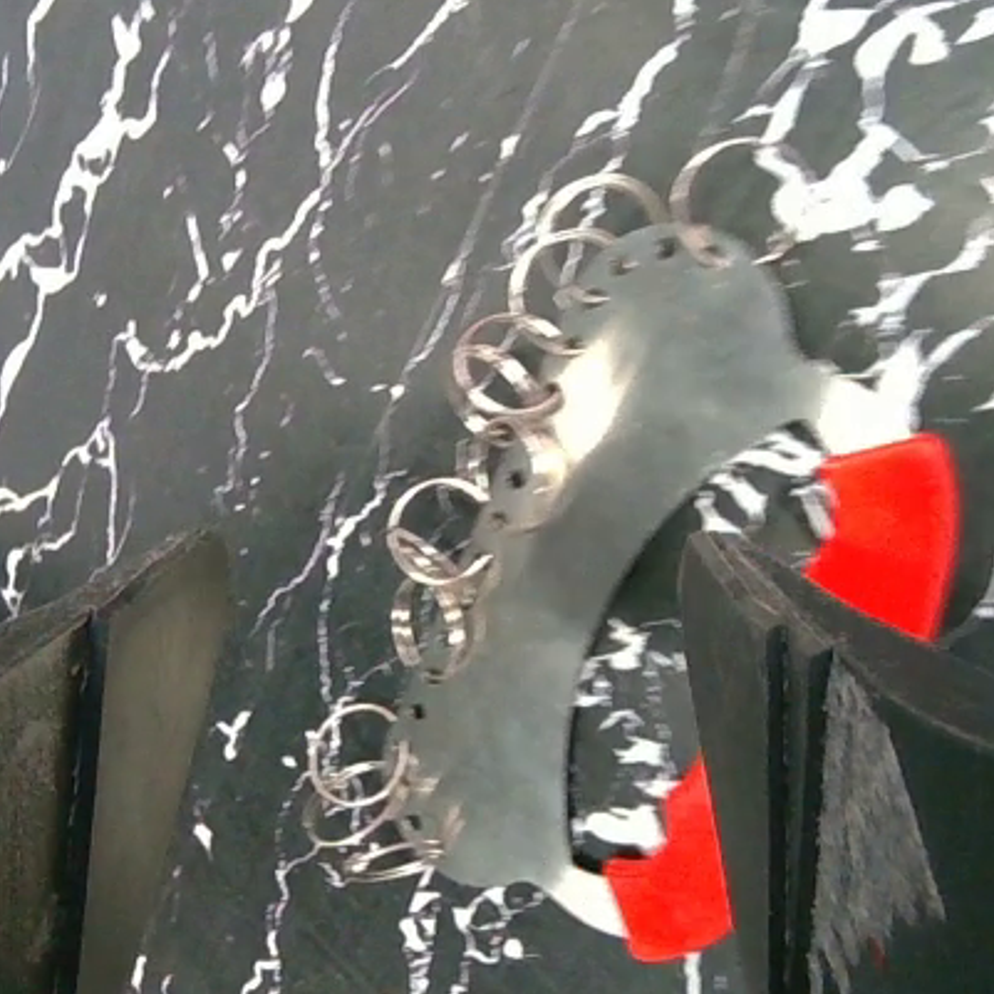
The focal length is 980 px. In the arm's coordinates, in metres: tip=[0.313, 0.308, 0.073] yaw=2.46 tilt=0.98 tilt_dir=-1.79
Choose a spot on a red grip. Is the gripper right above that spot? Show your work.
Red grip: at (886, 563)
Going straight down, the gripper lands at: (609, 513)
Error right in the picture ≈ 0.054 m
Error up in the picture ≈ -0.004 m
Picture right, in the arm's axes = (cos(yaw), sin(yaw)) = (cos(2.46), sin(2.46)) = (-0.777, 0.630)
Picture up, in the arm's axes = (-sin(yaw), cos(yaw)) = (-0.630, -0.777)
Move = error right × picture right + error up × picture up = 0.054 × (-0.777, 0.630) + (-0.004) × (-0.630, -0.777) = (-0.039, 0.037) m
Goal = tip + move = (0.313, 0.308) + (-0.039, 0.037) = (0.274, 0.345) m
Length of the move = √((-0.039)² + 0.037²) = 0.054 m
Lined up (within 0.02 m)? 0.054 ≥ 0.02, so no
